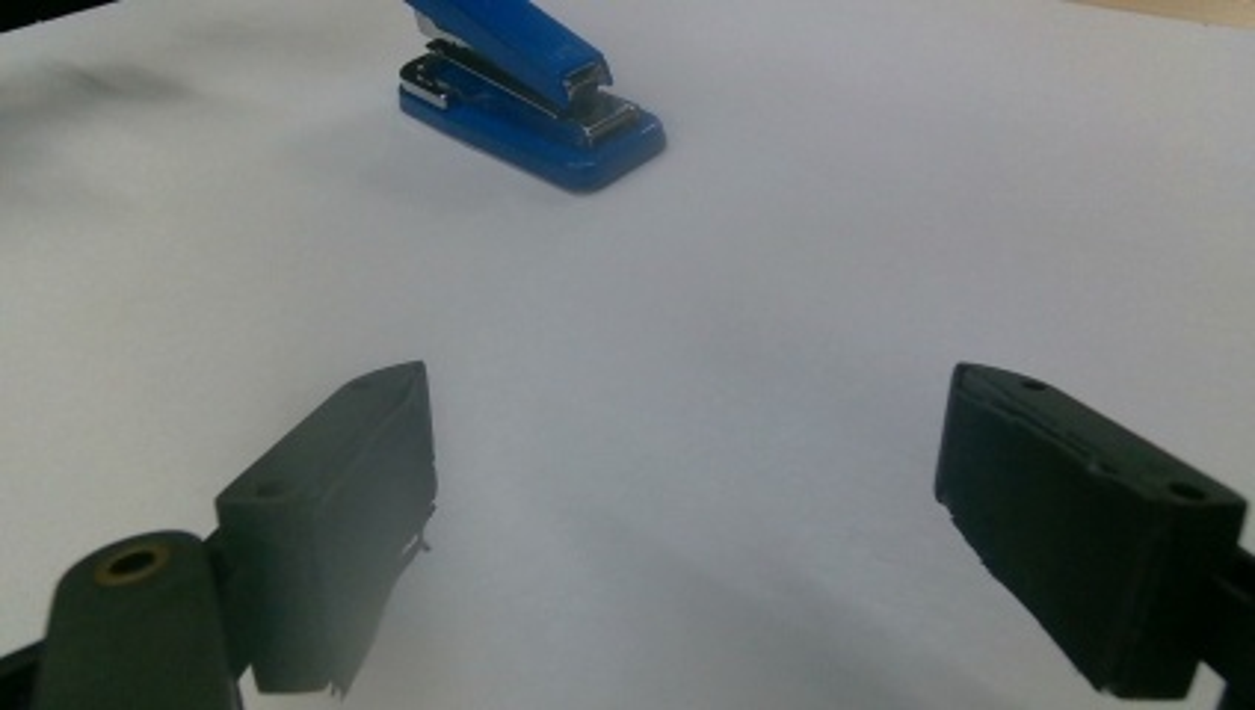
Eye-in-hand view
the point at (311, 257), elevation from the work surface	0 in
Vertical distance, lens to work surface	5 in
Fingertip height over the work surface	2 in
